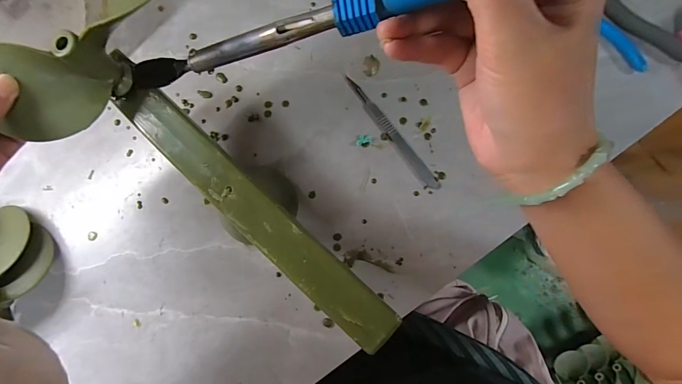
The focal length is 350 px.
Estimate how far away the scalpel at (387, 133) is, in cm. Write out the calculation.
Edge pixels: (344, 77), (435, 189)
Actual span ≈ 14.4 cm
Span in the image = √((435 − 344)² + (189 − 77)²) = 144 px
Depth = focal length × actual span / span in the image = 350 × 14.4 / 144 = 35.0 cm
